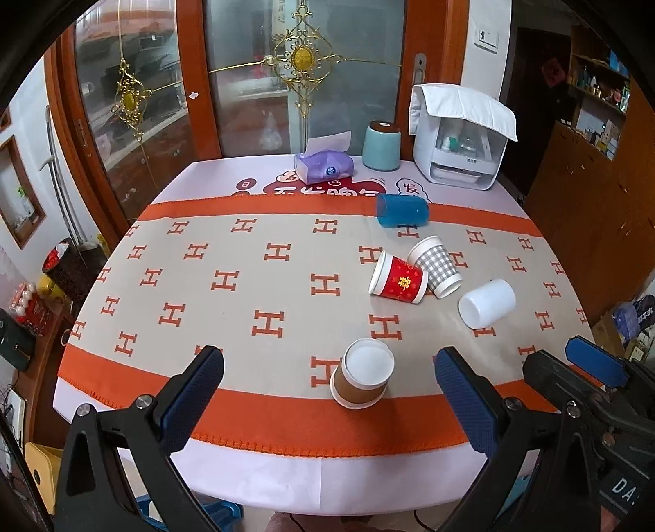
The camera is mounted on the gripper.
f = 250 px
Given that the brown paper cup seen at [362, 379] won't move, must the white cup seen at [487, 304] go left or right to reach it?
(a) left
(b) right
(a)
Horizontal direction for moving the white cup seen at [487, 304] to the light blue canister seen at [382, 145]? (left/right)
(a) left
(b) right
(a)
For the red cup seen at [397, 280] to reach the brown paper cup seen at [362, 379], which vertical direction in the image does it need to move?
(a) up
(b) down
(b)
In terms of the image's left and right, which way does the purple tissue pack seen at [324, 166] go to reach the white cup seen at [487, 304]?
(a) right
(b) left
(a)
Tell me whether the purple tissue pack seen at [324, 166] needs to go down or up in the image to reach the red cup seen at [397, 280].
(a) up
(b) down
(b)
